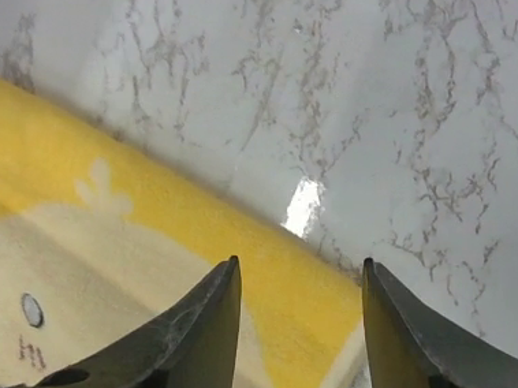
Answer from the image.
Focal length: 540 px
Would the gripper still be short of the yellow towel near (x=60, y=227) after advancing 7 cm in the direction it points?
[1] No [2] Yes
[2] Yes
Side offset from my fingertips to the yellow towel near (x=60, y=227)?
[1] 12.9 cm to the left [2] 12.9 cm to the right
[1] 12.9 cm to the left
